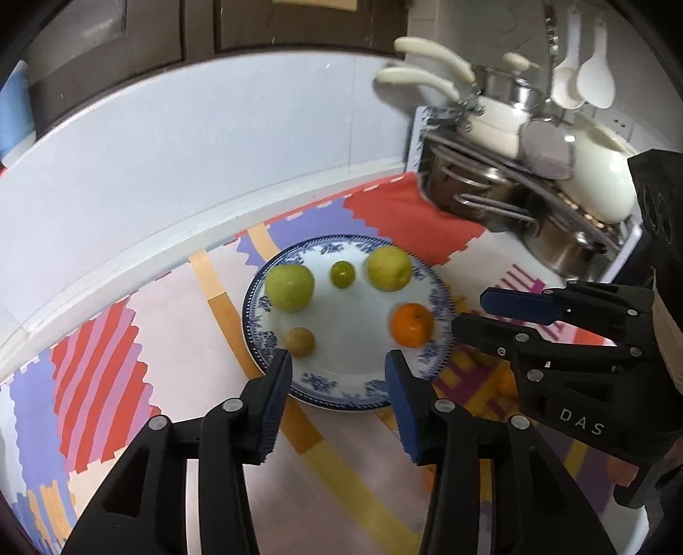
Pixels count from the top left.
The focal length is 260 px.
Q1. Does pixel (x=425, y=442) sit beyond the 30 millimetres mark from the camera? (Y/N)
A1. Y

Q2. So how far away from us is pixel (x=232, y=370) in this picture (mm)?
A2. 223 millimetres

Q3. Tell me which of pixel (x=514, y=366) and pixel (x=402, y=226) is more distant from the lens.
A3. pixel (x=402, y=226)

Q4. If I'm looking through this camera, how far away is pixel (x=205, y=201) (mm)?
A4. 288 millimetres

